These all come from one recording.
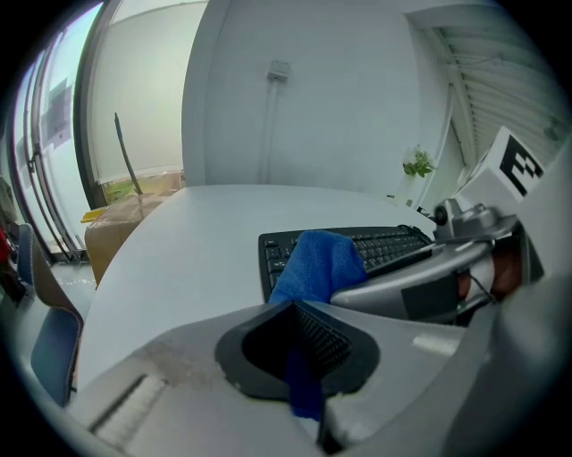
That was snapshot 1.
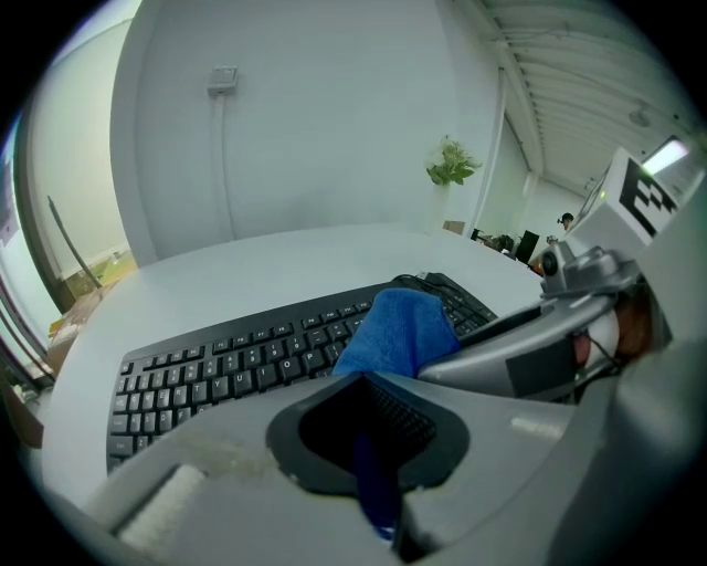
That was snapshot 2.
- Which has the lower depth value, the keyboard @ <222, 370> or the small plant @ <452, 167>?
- The keyboard
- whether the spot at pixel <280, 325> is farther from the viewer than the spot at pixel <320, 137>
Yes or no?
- No
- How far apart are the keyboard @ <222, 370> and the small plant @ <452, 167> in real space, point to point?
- Approximately 23.9 in
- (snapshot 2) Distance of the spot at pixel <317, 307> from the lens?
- Approximately 6.7 in
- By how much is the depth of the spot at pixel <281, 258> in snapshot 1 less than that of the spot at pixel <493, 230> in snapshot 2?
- 87.6 in
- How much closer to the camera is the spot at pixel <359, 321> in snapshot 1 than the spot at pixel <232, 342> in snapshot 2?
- 2.3 in
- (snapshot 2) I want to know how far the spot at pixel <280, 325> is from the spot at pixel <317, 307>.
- Approximately 1.7 in
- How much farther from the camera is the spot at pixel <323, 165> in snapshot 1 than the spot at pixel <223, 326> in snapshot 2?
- 21.4 in
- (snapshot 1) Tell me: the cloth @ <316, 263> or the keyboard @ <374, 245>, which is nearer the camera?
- The cloth
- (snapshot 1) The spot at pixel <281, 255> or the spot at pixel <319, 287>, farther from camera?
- The spot at pixel <281, 255>
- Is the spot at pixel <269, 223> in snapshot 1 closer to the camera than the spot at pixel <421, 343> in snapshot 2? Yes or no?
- No
